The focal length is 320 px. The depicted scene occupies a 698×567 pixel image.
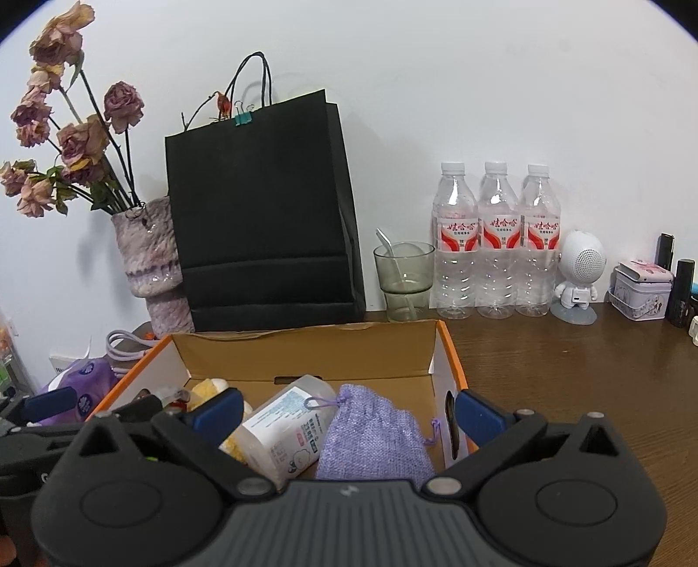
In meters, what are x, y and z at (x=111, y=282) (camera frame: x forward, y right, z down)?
(0.611, -0.560, -0.075)

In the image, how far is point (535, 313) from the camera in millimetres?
437

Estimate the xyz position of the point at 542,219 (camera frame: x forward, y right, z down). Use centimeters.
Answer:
(37.0, 25.9, -12.8)

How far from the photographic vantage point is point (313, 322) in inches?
16.64

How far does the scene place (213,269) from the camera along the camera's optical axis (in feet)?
1.371

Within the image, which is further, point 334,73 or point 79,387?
point 334,73

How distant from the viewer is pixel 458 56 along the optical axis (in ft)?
1.084

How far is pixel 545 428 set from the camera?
7.7cm

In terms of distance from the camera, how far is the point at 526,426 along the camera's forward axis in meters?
0.077

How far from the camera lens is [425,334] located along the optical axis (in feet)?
1.065

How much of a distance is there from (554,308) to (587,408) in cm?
22.1

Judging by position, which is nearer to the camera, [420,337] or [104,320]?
[420,337]

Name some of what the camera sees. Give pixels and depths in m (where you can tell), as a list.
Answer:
- tin [641,292]
- glass [404,279]
- bottle [284,423]: 0.221 m
- white figurine [578,275]: 0.380 m

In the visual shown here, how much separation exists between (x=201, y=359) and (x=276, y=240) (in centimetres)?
17.4

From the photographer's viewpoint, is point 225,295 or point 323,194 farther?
point 225,295

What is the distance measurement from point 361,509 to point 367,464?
17.0 cm

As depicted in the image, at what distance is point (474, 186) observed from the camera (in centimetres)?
41.3

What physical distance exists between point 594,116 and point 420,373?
474 millimetres
